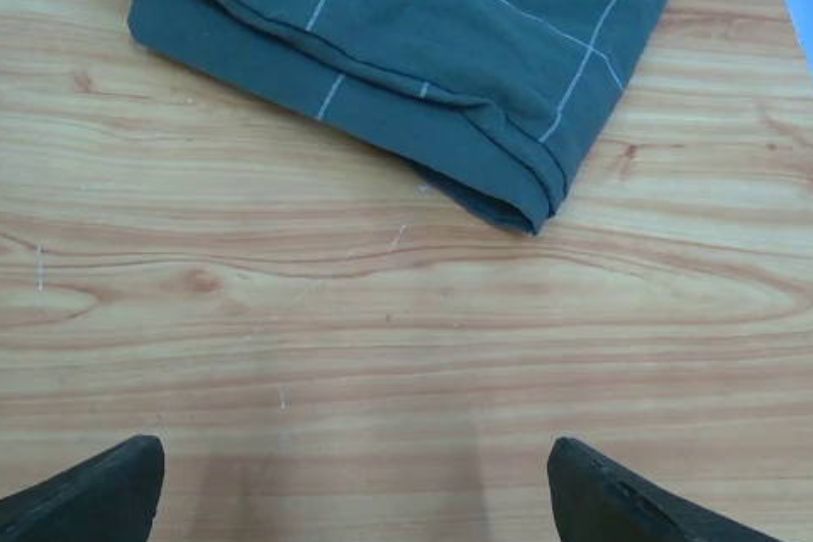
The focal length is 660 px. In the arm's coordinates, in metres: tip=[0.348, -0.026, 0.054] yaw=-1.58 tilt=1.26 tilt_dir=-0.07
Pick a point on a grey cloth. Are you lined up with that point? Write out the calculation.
Grey cloth: pixel (481, 73)
Where the gripper would land, going straight down: (329, 494)
Error right in the picture ≈ 0.041 m
Error up in the picture ≈ 0.131 m
Picture right, in the arm's axes = (cos(yaw), sin(yaw)) = (cos(-1.58), sin(-1.58)) = (-0.009, -1.000)
Picture up, in the arm's axes = (-sin(yaw), cos(yaw)) = (1.000, -0.009)
Move = error right × picture right + error up × picture up = 0.041 × (-0.009, -1.000) + 0.131 × (1.000, -0.009) = (0.131, -0.042) m
New position = tip + move = (0.348, -0.026) + (0.131, -0.042) = (0.479, -0.068) m
Distance to move = √(0.131² + (-0.042)²) = 0.138 m
Lined up (within 0.02 m)? 0.138 ≥ 0.02, so no
